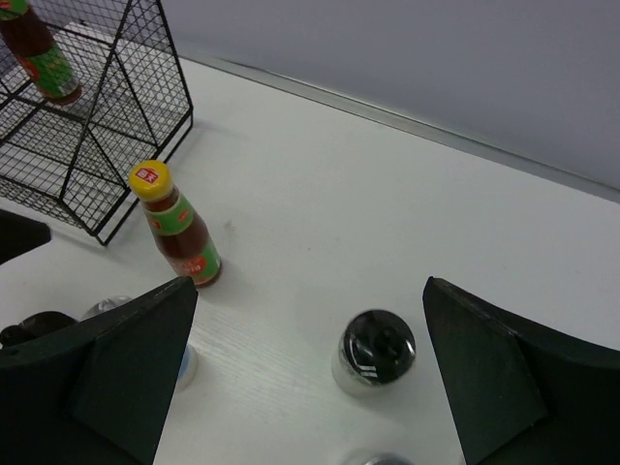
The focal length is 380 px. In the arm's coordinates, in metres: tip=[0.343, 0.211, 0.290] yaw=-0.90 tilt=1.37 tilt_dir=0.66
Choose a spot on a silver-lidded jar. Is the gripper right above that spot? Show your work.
Silver-lidded jar: at (375, 351)
Going straight down, the gripper lands at: (304, 388)
Offset right in the image ≈ 0.057 m
Offset up in the image ≈ 0.014 m
Image right, in the arm's axes = (cos(yaw), sin(yaw)) = (cos(-0.90), sin(-0.90)) = (0.622, -0.783)
Image up, in the arm's axes = (-sin(yaw), cos(yaw)) = (0.783, 0.622)
Move = offset right × image right + offset up × image up = 0.057 × (0.622, -0.783) + 0.014 × (0.783, 0.622) = (0.046, -0.036) m
Goal = tip + move = (0.343, 0.211) + (0.046, -0.036) = (0.389, 0.175) m
Length of the move = √(0.046² + (-0.036)²) = 0.058 m
Lined up (within 0.02 m)? 0.058 ≥ 0.02, so no
